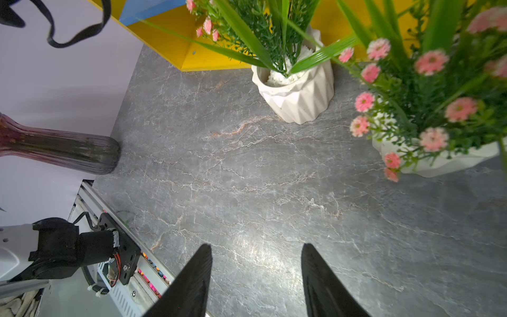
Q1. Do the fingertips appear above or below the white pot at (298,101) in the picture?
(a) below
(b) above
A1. (a) below

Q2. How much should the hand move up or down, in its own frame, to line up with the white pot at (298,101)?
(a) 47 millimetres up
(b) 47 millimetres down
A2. (a) 47 millimetres up

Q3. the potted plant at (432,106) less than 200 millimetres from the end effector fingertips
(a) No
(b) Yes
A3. (b) Yes

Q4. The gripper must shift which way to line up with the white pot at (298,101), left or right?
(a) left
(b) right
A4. (b) right

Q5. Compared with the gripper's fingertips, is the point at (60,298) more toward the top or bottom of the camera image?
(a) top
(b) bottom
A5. (b) bottom

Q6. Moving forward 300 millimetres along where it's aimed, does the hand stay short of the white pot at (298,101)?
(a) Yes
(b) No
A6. (b) No

